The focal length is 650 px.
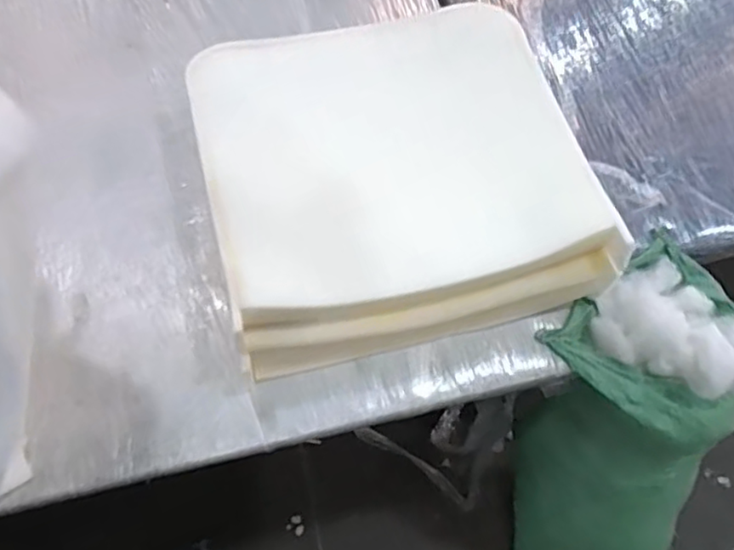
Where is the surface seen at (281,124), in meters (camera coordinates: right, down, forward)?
(-0.109, -0.192, 0.833)

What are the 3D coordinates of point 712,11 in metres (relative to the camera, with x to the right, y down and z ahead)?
(0.583, -0.445, 1.132)

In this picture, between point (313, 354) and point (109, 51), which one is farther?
point (109, 51)

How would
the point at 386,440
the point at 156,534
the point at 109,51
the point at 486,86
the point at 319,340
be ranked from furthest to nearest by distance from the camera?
the point at 386,440 → the point at 156,534 → the point at 109,51 → the point at 486,86 → the point at 319,340

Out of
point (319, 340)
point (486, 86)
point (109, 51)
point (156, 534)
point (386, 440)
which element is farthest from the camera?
point (386, 440)

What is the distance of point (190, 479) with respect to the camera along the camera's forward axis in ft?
4.181

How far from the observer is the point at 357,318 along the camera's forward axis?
0.729 m

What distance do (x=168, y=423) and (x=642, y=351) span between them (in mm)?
567

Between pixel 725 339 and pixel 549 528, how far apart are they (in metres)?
0.505

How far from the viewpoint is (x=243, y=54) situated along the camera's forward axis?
0.848 m

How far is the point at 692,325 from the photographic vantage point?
0.785 metres

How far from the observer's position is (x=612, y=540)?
1.026m

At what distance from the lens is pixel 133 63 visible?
0.997m

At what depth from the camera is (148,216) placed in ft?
2.863

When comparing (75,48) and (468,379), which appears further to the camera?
(75,48)

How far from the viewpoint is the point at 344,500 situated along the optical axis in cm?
130.9

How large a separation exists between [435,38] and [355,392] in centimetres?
48.6

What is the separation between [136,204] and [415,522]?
0.832 meters

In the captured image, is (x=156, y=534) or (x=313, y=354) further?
(x=156, y=534)

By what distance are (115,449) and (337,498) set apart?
2.246 ft

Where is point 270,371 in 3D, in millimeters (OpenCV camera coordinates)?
(-115, 115, 761)

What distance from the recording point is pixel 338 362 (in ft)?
2.560

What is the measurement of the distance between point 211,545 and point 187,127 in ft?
2.633
